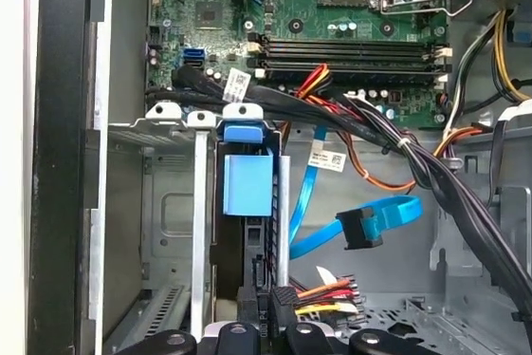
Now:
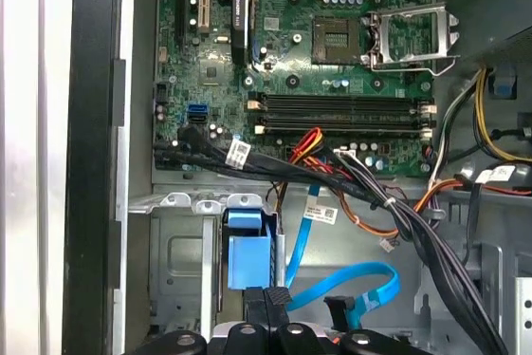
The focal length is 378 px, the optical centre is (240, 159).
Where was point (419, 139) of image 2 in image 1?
[433, 86]
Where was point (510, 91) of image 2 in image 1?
[531, 38]
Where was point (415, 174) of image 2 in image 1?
[429, 125]
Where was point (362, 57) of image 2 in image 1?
[371, 0]
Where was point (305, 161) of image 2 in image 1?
[310, 101]
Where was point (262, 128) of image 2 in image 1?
[263, 71]
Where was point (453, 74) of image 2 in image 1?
[469, 19]
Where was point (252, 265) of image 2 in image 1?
[252, 189]
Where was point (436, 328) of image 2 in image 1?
[452, 292]
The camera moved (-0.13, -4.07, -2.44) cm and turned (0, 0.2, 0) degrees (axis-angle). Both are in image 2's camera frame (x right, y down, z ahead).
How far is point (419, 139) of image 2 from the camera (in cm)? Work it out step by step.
In image 1: (433, 86)
Lens distortion: small
With the camera's turn undone = (433, 86) rotated by (0, -0.2, 0) degrees = (431, 86)
Shift in y = 86 - 139 = -53 px
Pixels from centre = 86 - 159 = -73 px
Depth = (focal length · move down - pixels from centre · move ahead) / shift = (378 · (-4.07) - (-73) · (-2.44)) / (-53) = (-1538.46 - 178.12) / (-53) = -1716.58 / (-53) = 32.4 cm
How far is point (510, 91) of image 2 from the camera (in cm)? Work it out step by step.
In image 1: (531, 38)
Lens distortion: small
With the camera's turn undone = (531, 38) rotated by (0, -0.2, 0) degrees = (529, 38)
Shift in y = 38 - 91 = -53 px
Pixels from centre = 38 - 159 = -121 px
Depth = (focal length · move down - pixels from centre · move ahead) / shift = (378 · (-4.07) - (-121) · (-2.44)) / (-53) = (-1538.46 - 295.24) / (-53) = -1833.7 / (-53) = 34.6 cm
